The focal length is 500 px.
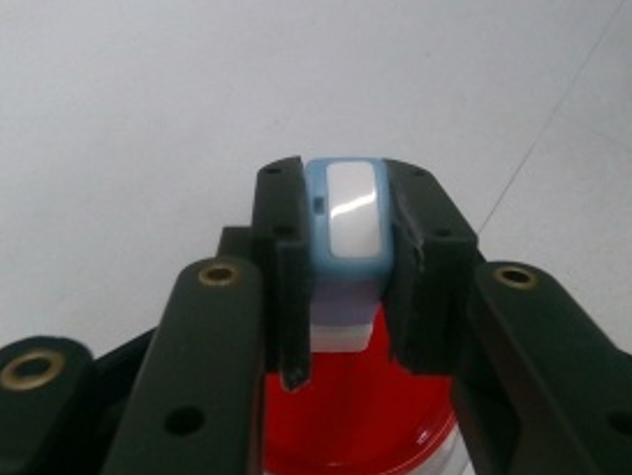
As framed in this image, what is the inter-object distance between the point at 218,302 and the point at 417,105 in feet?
0.530

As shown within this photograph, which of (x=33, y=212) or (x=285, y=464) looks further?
(x=33, y=212)

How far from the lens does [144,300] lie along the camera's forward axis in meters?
0.153

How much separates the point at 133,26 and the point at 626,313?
0.726 ft

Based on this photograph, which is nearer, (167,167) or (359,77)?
(167,167)

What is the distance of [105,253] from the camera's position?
16.0 centimetres

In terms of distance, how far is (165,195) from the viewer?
0.570ft

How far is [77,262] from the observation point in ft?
0.516

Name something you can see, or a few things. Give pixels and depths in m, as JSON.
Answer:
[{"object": "small pale-blue block", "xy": [346, 221], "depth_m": 0.098}, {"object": "round red dish", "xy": [359, 418], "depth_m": 0.129}]

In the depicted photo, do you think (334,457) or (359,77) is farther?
(359,77)

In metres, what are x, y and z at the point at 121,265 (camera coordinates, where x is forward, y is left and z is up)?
(0.158, 0.062, -0.009)

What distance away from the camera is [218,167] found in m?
0.182

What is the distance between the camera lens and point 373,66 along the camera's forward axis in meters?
0.218

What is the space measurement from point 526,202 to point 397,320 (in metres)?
0.118

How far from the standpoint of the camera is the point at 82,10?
0.715 ft

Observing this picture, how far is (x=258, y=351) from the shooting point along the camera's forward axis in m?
0.063

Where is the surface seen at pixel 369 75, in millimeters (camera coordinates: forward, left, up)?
(215, -22, 69)

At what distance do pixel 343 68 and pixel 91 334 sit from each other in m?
0.145
